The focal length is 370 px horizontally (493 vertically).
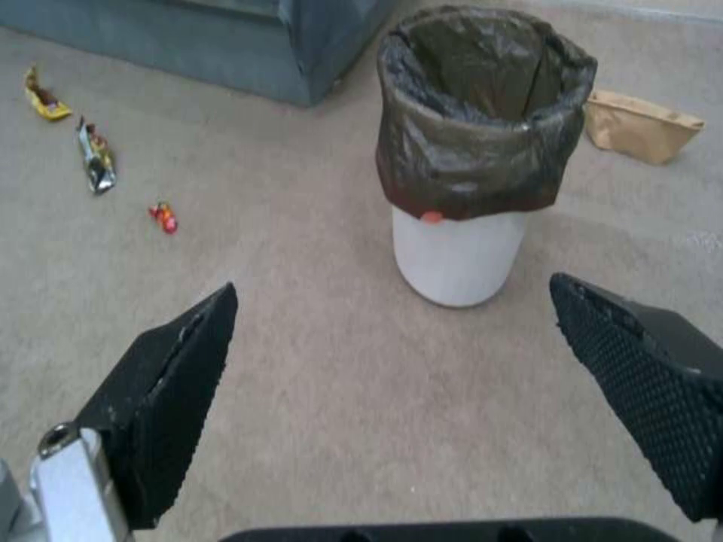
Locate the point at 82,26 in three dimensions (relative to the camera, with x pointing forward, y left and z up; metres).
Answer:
(1.153, 0.873, 0.595)

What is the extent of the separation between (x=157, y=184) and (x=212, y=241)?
21.6 centimetres

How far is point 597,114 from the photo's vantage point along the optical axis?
0.789m

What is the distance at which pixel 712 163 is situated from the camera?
75.5cm

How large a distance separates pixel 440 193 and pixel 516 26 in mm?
249

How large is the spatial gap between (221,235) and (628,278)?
0.705 meters

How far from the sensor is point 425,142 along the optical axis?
41.9 centimetres

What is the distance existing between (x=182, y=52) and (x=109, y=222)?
0.498 metres

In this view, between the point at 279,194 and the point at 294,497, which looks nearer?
the point at 294,497

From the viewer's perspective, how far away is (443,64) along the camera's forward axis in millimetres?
575

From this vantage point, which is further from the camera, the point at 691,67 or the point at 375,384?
the point at 691,67

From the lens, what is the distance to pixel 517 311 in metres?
0.569

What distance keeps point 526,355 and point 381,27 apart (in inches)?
38.56

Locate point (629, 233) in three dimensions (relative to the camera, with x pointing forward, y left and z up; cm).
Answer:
(65.2, -48.7, 5.8)

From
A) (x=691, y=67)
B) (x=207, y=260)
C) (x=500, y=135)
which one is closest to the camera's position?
(x=500, y=135)

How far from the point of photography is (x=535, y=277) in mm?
603

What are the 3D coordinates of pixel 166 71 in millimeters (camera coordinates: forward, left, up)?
(1075, 564, 453)

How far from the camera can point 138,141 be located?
2.857 ft

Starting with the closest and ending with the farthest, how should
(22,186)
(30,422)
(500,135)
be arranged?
(500,135) < (30,422) < (22,186)

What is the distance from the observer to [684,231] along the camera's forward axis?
65.1cm

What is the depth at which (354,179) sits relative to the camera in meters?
0.764

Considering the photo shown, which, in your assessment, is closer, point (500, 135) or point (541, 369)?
point (500, 135)

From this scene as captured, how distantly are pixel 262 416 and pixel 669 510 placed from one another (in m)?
0.496
